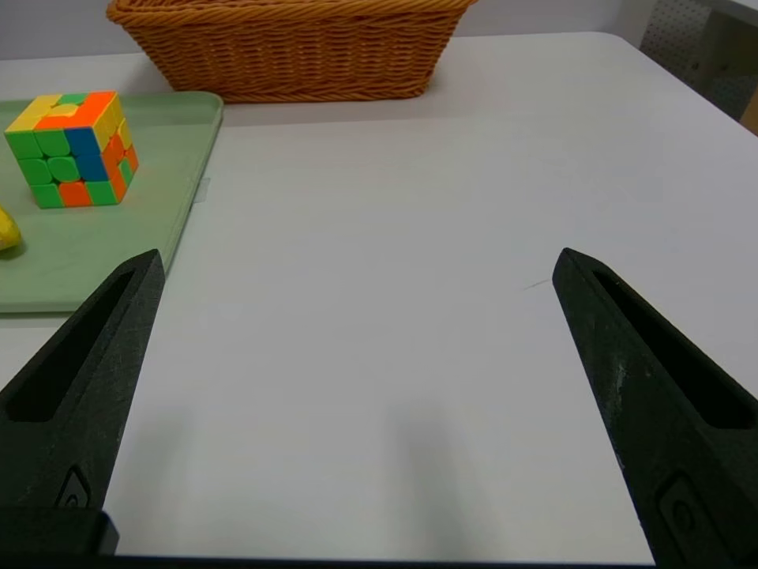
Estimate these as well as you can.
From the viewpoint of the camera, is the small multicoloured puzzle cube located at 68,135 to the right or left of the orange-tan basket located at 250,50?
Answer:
left
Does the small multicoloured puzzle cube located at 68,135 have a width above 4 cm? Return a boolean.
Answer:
true
